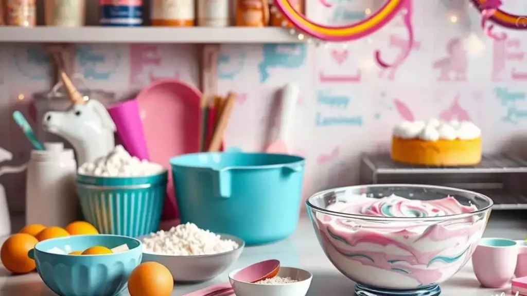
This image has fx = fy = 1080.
How far does the camera sit from the blue striped bowl @ column 86, row 265 (metres)? Answer in JSON.

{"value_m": 1.32}

How far does the camera sit from the white bowl of sugar @ column 192, row 252 (metres)? Answer in JSON.

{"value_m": 1.44}

How far does the camera sit from the glass mixing bowl @ column 398, row 238 (metres)? Answer in JSON.

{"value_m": 1.29}

How far does the camera sit from the point at column 152, row 225 (metres)? Answer in JSON.

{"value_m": 1.68}

How far does the camera sit from the ceramic unicorn figurine @ column 83, row 126 (metres)? Answer in JSON.

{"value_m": 1.72}

